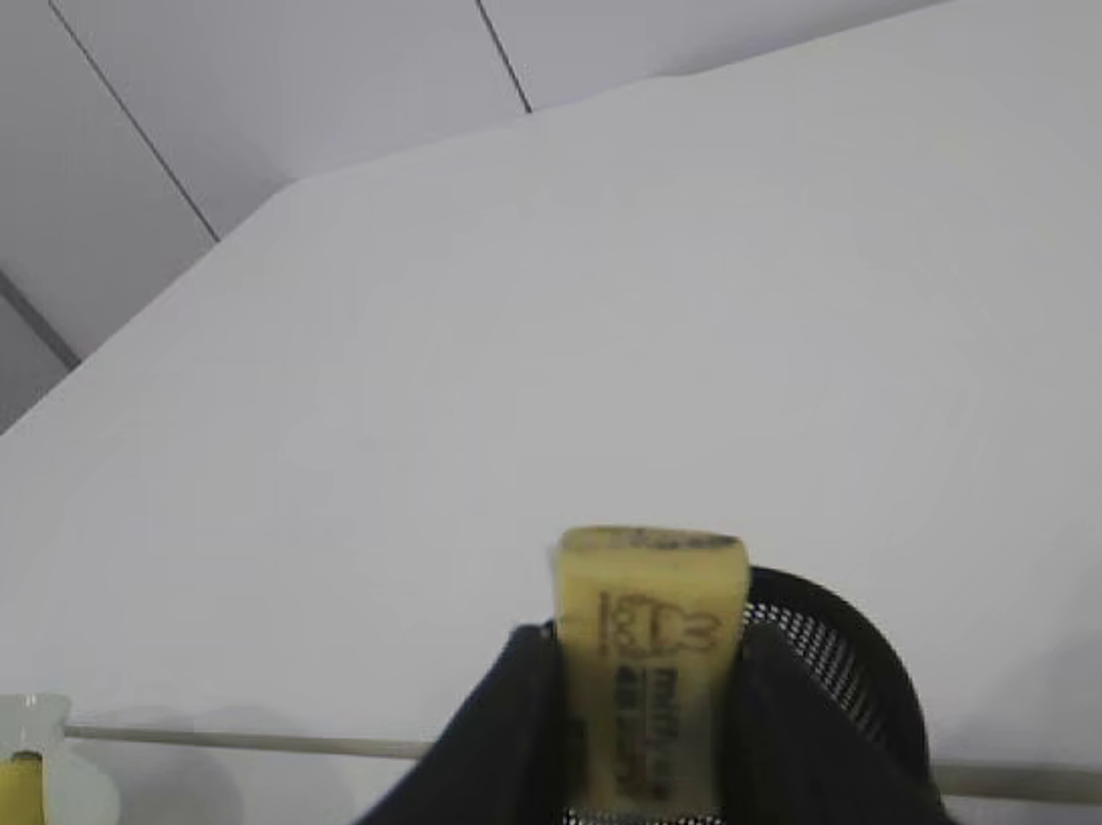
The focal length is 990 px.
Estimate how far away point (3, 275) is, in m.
1.195
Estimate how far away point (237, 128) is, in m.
0.947
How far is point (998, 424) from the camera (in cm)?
33.3
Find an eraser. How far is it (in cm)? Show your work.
Position in the image: (650, 654)
Opposite edges: (651, 529), (651, 819)
Size in the image = 819 - 529 = 290 px
Actual size ≈ 3.3 cm
Depth = focal length · actual size / size in the image = 990 · 3.3 / 290 = 11.3 cm
